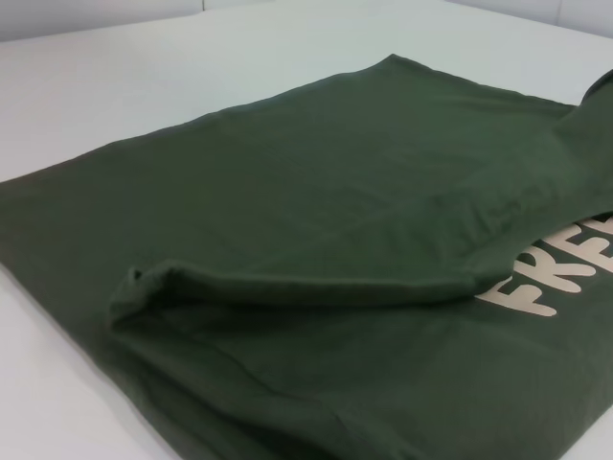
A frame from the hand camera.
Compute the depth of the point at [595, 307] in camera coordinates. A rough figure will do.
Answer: 12 inches
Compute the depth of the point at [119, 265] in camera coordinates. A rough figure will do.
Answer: 14 inches
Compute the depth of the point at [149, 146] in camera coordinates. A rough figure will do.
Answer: 20 inches
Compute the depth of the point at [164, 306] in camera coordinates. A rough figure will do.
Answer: 12 inches
